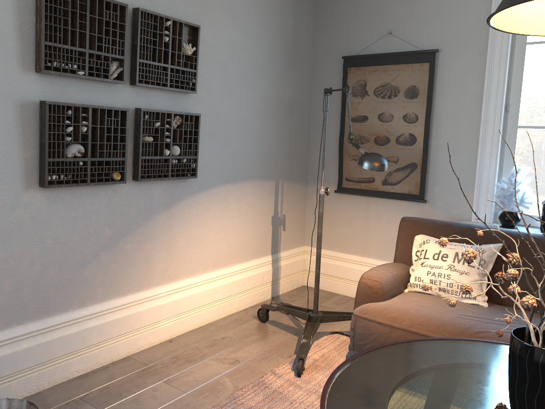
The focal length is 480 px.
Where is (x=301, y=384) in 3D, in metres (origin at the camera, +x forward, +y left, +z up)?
(2.56, -0.15, -0.95)

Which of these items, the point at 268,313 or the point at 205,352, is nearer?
the point at 205,352

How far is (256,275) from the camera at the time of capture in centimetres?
379

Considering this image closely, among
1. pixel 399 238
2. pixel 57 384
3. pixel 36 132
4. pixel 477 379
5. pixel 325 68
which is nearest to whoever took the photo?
pixel 477 379

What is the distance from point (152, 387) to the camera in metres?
2.51

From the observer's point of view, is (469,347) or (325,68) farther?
(325,68)

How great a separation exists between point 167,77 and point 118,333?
1.52 meters

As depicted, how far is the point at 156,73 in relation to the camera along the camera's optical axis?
2.76 metres

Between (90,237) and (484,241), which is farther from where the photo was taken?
(484,241)

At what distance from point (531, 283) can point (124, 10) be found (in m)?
2.69

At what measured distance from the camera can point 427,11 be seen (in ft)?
11.7

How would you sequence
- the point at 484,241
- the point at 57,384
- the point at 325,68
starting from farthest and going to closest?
the point at 325,68
the point at 484,241
the point at 57,384

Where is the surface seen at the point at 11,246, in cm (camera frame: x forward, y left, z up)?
(228, 123, -20)

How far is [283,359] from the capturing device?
9.48 feet

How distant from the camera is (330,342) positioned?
305cm

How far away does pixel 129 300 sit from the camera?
112 inches

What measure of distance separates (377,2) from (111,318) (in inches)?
119

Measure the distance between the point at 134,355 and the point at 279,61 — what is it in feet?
7.86

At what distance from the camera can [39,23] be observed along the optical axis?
2.21m

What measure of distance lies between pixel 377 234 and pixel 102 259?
2.21 m

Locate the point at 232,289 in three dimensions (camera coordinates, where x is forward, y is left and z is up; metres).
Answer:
(3.57, 0.30, -0.63)

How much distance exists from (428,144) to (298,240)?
140 cm

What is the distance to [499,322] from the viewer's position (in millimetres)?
2414
